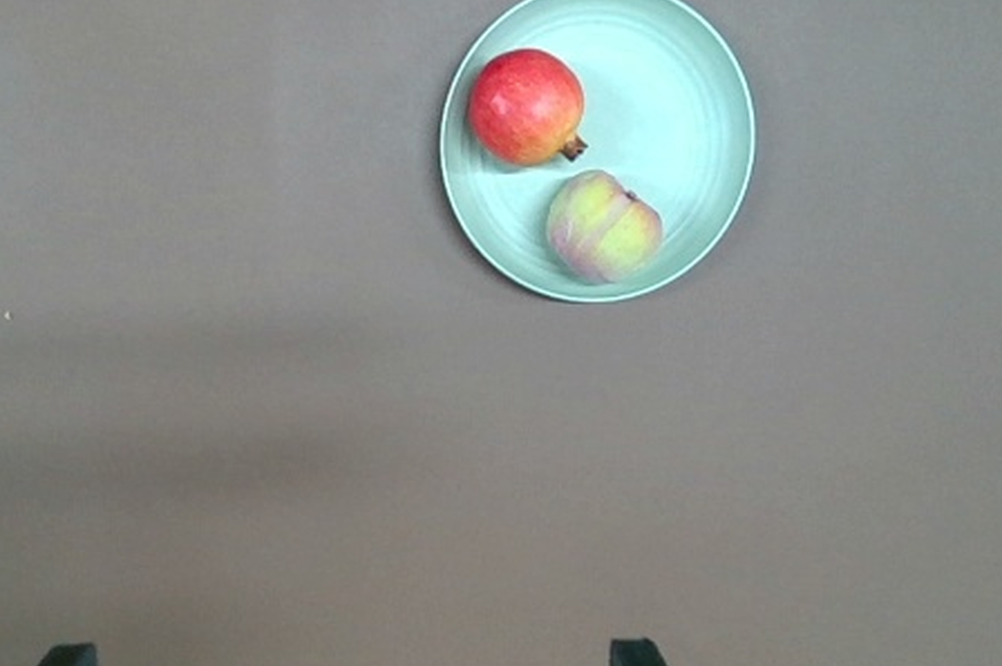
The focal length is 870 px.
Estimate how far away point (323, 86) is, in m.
0.625
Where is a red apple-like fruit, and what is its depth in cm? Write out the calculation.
Location: (528, 101)
Opposite edges: (523, 49), (528, 163)
Apparent span = √((528 - 523)² + (163 - 49)²) = 114 px
True span ≈ 7.3 cm
Distance from the camera = focal length × true span / apparent span = 870 × 7.3 / 114 = 55.7 cm
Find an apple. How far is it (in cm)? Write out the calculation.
Location: (602, 231)
Opposite edges: (560, 188), (639, 267)
Apparent span = √((639 - 560)² + (267 - 188)²) = 112 px
True span ≈ 7.6 cm
Distance from the camera = focal length × true span / apparent span = 870 × 7.6 / 112 = 59.0 cm
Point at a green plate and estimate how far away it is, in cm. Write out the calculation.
Location: (667, 124)
Opposite edges: (441, 140), (752, 140)
Apparent span = 752 - 441 = 311 px
True span ≈ 22.1 cm
Distance from the camera = focal length × true span / apparent span = 870 × 22.1 / 311 = 61.8 cm
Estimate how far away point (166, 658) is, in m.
0.701
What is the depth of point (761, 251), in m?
0.644
